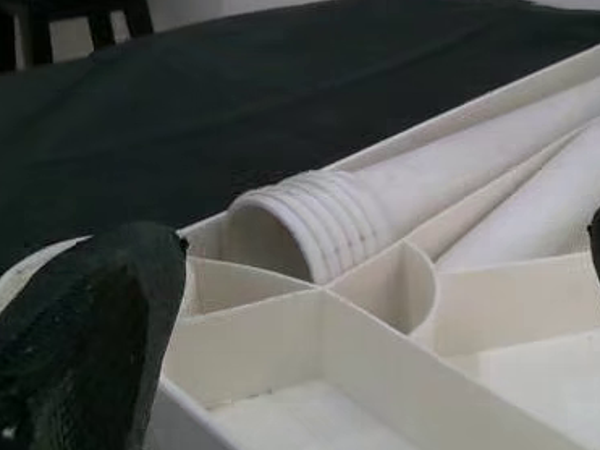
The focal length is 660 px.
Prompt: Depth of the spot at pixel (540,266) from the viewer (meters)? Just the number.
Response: 0.206

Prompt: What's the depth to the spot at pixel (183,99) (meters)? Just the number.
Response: 0.462

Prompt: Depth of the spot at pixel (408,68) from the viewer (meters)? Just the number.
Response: 0.506

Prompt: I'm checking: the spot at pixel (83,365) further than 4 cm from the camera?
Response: Yep.

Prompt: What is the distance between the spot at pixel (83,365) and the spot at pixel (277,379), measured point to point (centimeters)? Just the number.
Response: 12.0

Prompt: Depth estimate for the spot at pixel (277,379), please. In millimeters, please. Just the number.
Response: 188

